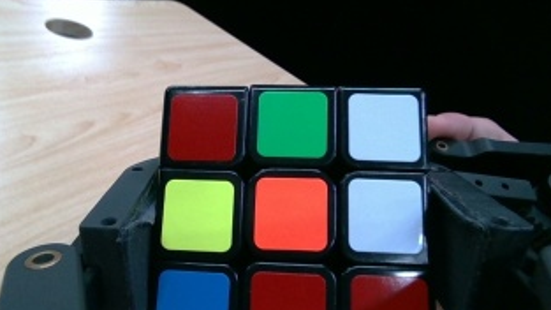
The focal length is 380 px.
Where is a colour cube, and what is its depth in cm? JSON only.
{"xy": [289, 256], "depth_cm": 8.5}
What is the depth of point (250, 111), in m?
0.092
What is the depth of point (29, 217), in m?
0.226
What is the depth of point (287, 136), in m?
0.090
